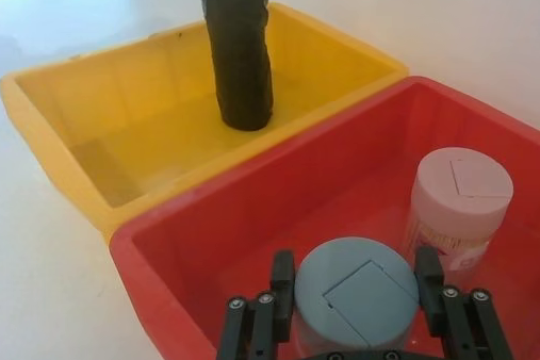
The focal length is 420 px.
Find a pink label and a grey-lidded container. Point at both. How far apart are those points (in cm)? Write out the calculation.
Pink label: pixel (464, 260), depth ≈ 21.5 cm
Grey-lidded container: pixel (356, 291), depth ≈ 15.7 cm
Offset in the image plane ≈ 5.9 cm
Depth offset = 21.5 - 15.7 = 5.8 cm
Straight-line distance = √(offset in the image plane² + depth offset²) = √(5.9² + 5.8²) = 8.3 cm
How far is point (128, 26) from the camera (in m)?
0.519
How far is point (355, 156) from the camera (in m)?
0.292
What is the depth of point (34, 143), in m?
0.245
